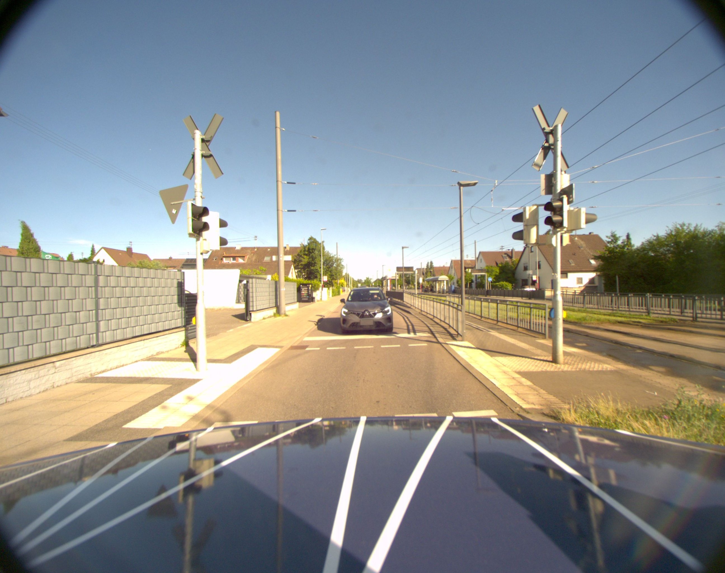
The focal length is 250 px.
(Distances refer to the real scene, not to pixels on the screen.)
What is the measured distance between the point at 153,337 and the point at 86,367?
1.47 m

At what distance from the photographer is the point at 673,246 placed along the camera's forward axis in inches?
751

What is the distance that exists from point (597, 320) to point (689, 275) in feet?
57.7

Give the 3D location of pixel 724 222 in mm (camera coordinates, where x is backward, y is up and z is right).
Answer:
(-46089, 12008, 65302)

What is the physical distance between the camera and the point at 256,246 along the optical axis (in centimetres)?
5417

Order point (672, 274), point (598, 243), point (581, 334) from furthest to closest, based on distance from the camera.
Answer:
1. point (598, 243)
2. point (672, 274)
3. point (581, 334)

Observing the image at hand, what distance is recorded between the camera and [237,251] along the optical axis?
53.1 meters

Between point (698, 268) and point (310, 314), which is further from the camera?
point (698, 268)

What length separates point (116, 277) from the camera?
483 cm

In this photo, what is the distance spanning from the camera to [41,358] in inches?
144

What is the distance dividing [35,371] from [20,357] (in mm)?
390

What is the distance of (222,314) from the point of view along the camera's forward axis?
51.9 feet

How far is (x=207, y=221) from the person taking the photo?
4846 mm

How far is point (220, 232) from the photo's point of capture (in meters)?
5.14

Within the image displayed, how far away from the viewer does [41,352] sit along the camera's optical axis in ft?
12.0

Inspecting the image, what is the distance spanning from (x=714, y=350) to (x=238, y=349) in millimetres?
11776

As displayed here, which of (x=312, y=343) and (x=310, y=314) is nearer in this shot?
(x=312, y=343)

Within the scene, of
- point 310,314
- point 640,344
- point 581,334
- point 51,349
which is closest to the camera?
point 51,349

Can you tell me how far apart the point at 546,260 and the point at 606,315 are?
3320 centimetres

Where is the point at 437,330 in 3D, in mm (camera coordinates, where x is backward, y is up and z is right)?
(-9108, -1486, 2622)

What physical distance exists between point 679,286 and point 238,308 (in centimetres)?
3312

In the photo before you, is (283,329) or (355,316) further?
(283,329)

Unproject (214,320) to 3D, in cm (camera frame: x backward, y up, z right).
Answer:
(-1275, -155, -748)
